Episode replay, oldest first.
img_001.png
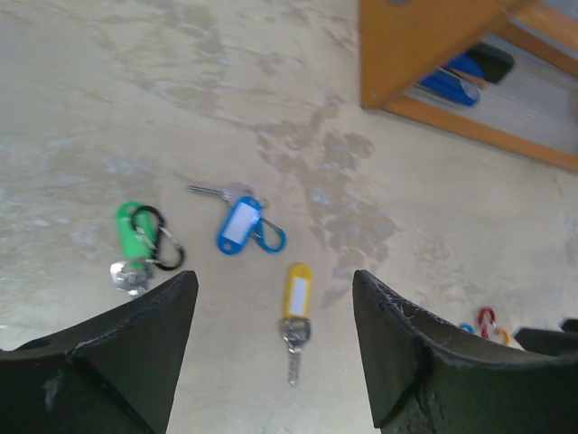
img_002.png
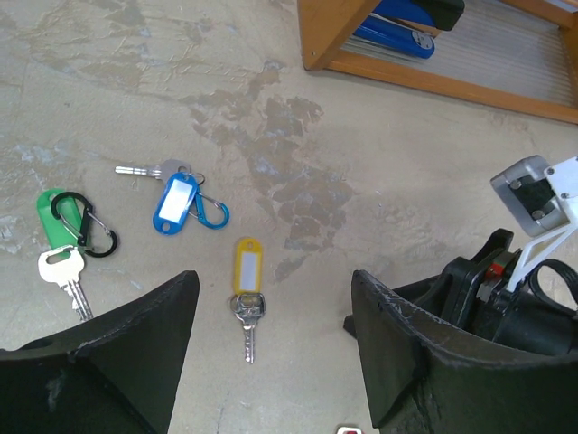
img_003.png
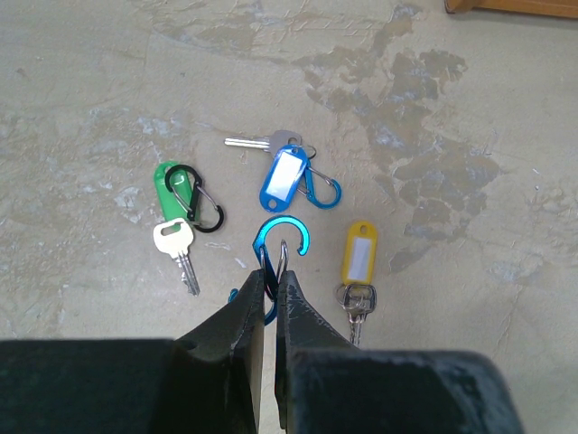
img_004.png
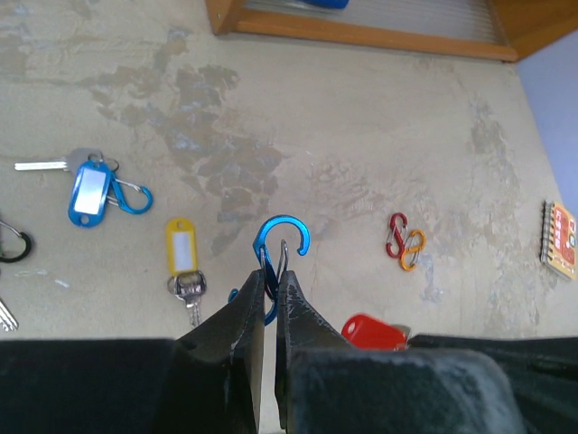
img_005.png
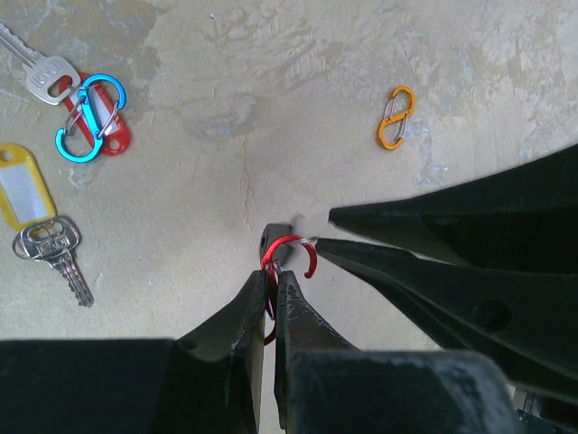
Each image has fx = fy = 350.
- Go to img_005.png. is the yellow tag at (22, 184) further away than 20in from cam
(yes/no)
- No
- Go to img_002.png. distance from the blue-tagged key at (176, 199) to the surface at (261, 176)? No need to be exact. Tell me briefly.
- approx 3in
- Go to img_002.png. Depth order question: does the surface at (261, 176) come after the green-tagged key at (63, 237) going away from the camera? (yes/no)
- Yes
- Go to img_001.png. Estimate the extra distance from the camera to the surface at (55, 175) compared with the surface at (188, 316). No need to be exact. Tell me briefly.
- The surface at (55, 175) is 4in farther back.
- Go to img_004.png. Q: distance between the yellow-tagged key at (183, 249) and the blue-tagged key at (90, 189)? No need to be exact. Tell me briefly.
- Just about 3in.
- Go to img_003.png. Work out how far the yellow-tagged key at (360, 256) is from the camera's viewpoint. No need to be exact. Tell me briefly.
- The camera is 10in from the yellow-tagged key at (360, 256).
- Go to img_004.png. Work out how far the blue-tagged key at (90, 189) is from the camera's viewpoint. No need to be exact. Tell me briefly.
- Roughly 10in from the viewpoint.
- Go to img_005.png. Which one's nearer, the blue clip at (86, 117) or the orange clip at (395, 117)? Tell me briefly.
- Going with the blue clip.
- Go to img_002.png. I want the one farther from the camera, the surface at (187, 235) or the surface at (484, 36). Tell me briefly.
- It's the surface at (484, 36).
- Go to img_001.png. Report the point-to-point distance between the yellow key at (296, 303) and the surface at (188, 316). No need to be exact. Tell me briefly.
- My estimate is 6in.
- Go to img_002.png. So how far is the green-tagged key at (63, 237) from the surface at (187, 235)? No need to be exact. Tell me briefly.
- 3in
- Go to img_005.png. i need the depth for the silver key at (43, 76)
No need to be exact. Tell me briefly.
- About 7in from the camera.
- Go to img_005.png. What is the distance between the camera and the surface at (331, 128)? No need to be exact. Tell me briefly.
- Roughly 10in from the viewpoint.
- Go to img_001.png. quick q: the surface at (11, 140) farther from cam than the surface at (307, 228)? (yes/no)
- No
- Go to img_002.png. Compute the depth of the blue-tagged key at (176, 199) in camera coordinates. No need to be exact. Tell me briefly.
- Somewhere near 10in.
